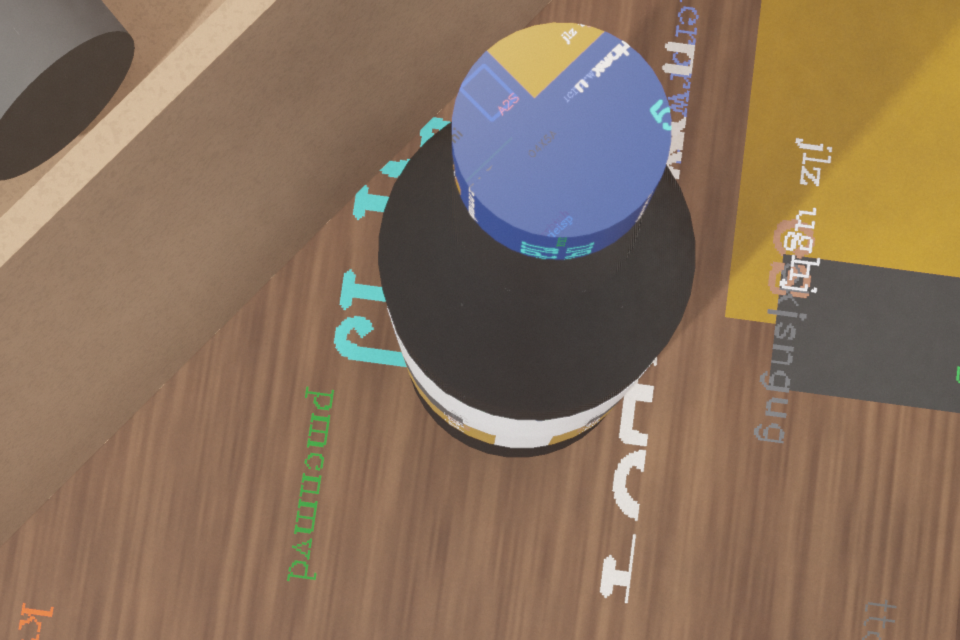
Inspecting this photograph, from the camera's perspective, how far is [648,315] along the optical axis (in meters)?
0.312

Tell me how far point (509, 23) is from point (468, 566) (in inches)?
5.62

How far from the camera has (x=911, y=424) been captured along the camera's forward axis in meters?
0.465

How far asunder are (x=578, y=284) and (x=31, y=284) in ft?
0.341

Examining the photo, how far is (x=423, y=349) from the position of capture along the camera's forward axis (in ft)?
1.062

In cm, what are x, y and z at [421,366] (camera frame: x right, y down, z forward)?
(-1.1, 0.9, 33.9)

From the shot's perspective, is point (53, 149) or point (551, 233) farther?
point (53, 149)

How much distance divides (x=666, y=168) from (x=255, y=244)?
0.132 m

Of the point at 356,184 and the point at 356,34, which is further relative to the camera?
the point at 356,184

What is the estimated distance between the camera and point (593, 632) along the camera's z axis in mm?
457

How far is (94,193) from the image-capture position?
0.305 m

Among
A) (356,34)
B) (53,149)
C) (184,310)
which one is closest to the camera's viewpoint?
(356,34)

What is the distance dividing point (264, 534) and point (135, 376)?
5.8 centimetres

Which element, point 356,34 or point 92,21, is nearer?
point 356,34

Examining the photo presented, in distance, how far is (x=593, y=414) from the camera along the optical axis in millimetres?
369

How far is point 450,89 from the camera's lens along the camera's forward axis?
0.465 meters

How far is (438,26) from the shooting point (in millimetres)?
404

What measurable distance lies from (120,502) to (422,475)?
0.261 feet

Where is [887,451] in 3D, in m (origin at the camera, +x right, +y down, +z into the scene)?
(0.108, 0.035, 0.464)

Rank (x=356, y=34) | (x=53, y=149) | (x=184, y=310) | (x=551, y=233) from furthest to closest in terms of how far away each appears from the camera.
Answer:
1. (x=53, y=149)
2. (x=184, y=310)
3. (x=356, y=34)
4. (x=551, y=233)

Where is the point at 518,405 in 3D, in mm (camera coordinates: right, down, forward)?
(7, 16, 325)

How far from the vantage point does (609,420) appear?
0.464 m

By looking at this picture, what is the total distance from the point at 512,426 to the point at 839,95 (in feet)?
0.549
